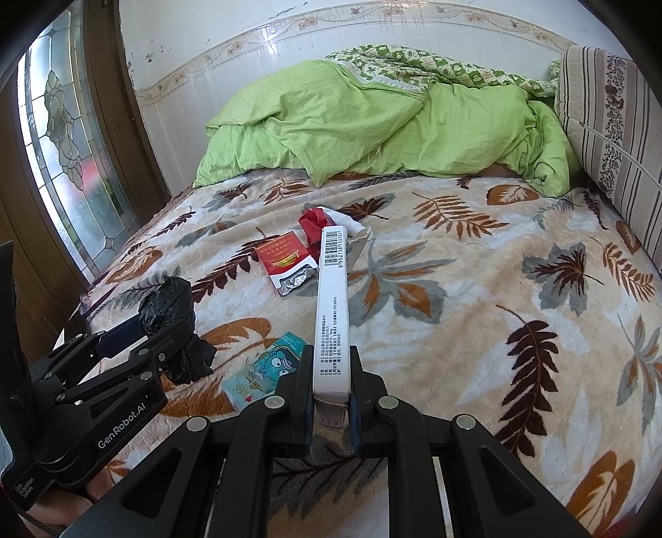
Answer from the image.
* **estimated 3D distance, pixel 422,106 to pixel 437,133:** 8.0 centimeters
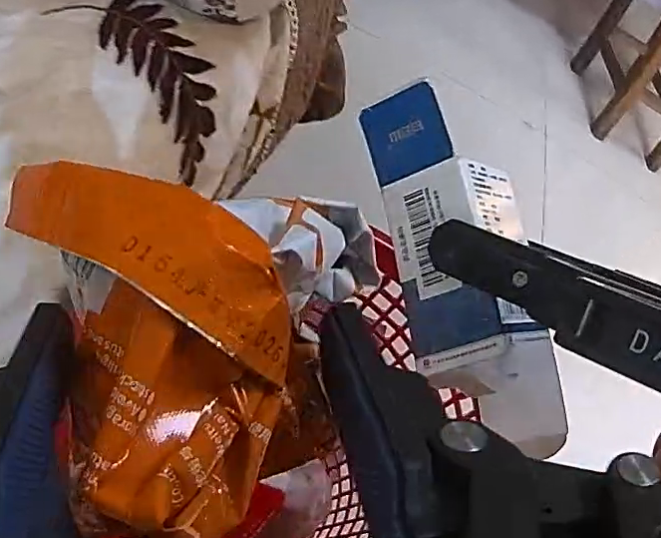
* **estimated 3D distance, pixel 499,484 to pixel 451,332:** 14.4 centimeters
